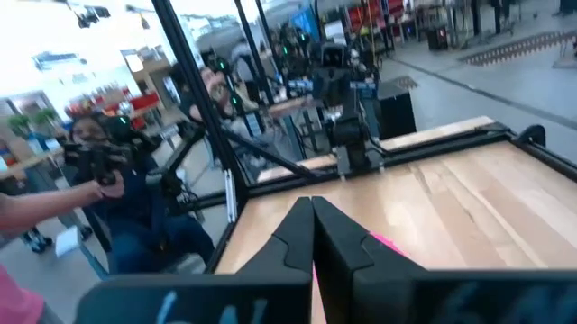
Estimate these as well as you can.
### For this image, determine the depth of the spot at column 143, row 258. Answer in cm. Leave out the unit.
138.6

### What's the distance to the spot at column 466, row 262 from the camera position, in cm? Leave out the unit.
45.0

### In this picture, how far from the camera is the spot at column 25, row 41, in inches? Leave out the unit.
137.7

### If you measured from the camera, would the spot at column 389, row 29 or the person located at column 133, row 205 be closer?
person located at column 133, row 205

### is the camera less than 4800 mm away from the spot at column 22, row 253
yep

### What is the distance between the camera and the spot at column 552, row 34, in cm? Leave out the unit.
378.5

